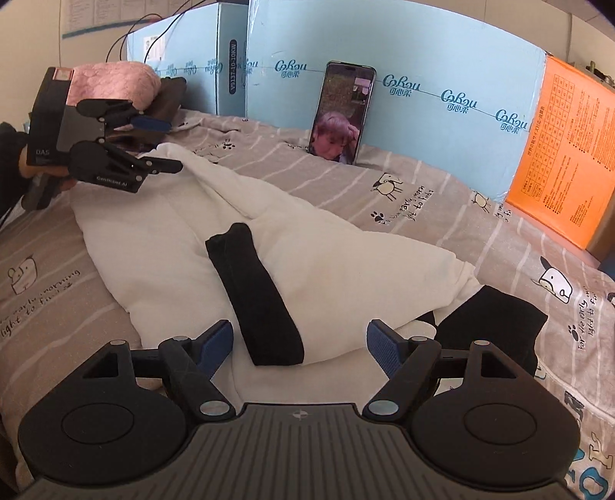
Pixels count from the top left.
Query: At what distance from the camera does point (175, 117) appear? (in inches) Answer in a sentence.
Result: From the lens, point (175, 117) is about 18 inches away.
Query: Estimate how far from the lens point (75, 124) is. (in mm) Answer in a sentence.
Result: Along the camera's viewing axis, point (75, 124) is 208 millimetres out.
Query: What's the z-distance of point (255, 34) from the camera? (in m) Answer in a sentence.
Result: In camera coordinates, point (255, 34) has a depth of 0.36 metres.
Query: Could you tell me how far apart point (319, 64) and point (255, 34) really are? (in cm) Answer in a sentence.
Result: The direct distance between point (319, 64) and point (255, 34) works out to 13 centimetres.
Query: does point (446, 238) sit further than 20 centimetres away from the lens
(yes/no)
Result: Yes.
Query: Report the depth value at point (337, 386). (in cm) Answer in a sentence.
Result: Point (337, 386) is at a depth of 15 centimetres.
